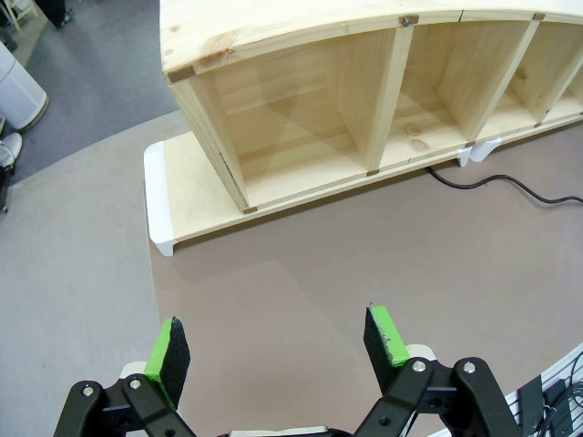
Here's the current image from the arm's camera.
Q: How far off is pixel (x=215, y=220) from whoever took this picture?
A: About 49 cm.
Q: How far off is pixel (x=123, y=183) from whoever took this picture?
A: About 152 cm.
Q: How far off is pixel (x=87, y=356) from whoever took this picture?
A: About 121 cm.
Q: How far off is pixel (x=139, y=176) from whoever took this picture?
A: About 153 cm.
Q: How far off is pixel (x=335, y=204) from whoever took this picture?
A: About 53 cm.
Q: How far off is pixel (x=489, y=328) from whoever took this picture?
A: About 44 cm.
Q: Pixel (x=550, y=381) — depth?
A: About 39 cm.
